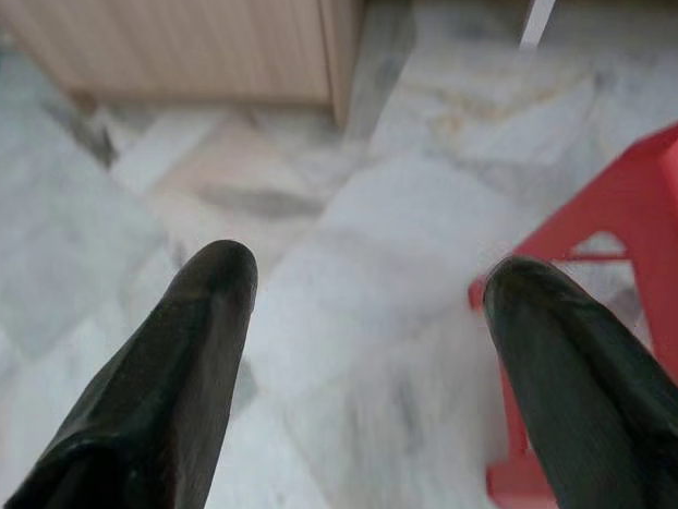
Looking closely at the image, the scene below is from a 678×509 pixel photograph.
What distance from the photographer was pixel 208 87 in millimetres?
829

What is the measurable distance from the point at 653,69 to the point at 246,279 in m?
1.11

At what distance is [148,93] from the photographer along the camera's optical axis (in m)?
0.86

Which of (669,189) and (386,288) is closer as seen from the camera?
(669,189)

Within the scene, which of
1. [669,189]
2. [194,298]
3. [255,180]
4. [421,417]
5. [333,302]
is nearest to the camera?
[194,298]

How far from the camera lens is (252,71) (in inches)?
30.56

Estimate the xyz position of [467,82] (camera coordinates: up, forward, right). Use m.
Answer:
(0.360, 0.921, 0.267)

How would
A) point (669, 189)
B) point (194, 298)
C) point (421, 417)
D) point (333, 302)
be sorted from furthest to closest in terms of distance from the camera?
1. point (333, 302)
2. point (421, 417)
3. point (669, 189)
4. point (194, 298)

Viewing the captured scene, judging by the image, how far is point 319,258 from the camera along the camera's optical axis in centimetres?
78.6

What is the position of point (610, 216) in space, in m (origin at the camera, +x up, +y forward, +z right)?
(0.031, 0.361, 0.224)

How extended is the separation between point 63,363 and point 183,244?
11.26 inches

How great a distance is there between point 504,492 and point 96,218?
84.0cm

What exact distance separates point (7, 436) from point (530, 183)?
99.7cm

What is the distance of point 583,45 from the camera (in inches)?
36.91

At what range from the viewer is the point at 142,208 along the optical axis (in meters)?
0.86

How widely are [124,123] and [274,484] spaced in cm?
78.2

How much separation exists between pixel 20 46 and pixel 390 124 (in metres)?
0.70

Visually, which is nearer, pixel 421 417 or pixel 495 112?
pixel 421 417

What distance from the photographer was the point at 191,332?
0.07m

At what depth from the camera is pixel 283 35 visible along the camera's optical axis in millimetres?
697

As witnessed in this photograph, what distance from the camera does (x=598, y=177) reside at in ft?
1.25

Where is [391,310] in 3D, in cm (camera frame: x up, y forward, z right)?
(-9.3, 73.5, 8.7)

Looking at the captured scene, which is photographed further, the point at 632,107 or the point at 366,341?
the point at 632,107
